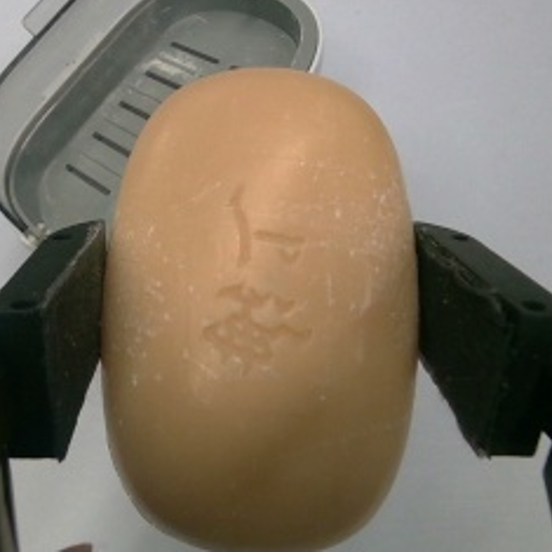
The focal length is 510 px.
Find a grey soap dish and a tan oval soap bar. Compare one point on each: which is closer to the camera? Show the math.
Grey soap dish: at (128, 41), depth ≈ 19.8 cm
Tan oval soap bar: at (259, 320), depth ≈ 7.6 cm
Comparison: 7.6 < 19.8
Answer: tan oval soap bar
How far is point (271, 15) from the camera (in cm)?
19.7
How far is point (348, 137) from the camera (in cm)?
8.5
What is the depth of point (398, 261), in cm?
8.5
